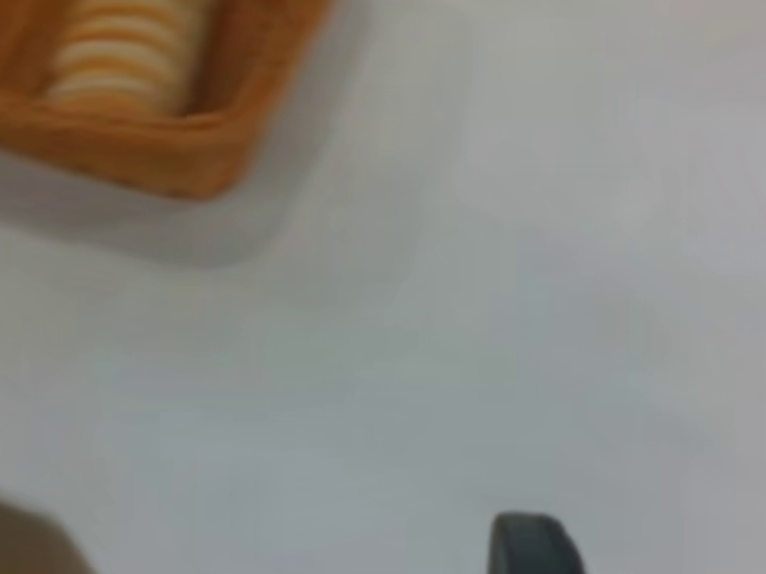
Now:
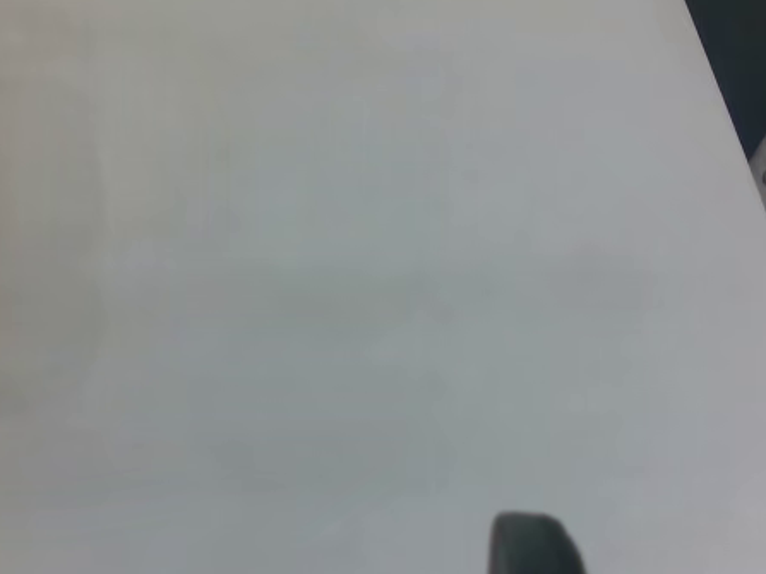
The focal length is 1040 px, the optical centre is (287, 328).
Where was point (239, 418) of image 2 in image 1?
[511, 397]
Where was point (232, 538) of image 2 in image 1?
[460, 503]
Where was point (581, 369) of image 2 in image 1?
out of view
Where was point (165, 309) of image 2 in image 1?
[482, 266]
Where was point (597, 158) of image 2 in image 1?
out of view
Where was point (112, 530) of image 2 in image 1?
[355, 445]
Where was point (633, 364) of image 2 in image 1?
out of view
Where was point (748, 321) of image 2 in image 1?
out of view
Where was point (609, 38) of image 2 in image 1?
out of view
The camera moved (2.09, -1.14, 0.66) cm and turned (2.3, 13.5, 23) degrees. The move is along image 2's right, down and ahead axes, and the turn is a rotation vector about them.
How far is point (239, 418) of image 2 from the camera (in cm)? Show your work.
Same point in image 1: (511, 397)
Lens distortion: small
Corrected for the turn = (511, 397) rotated by (-2.3, -13.5, -23) degrees = (286, 393)
Parallax in x = 286 - 239 = 47 px
Pixels from centre = 286 - 287 = -1 px
Depth = (focal length * move right - pixels from centre * move ahead) / parallax = (1040 * 2.09 - (-1) * 0.66) / 47 = (2173.6 - (-0.66)) / 47 = 2174.26 / 47 = 46.3 cm
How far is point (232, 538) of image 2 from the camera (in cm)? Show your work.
Same point in image 1: (460, 503)
Lens distortion: small
Corrected for the turn = (460, 503) rotated by (-2.3, -13.5, -23) degrees = (282, 509)
Parallax in x = 282 - 232 = 50 px
Pixels from centre = 282 - 287 = -5 px
Depth = (focal length * move right - pixels from centre * move ahead) / parallax = (1040 * 2.09 - (-5) * 0.66) / 50 = (2173.6 - (-3.3)) / 50 = 2176.9 / 50 = 43.5 cm
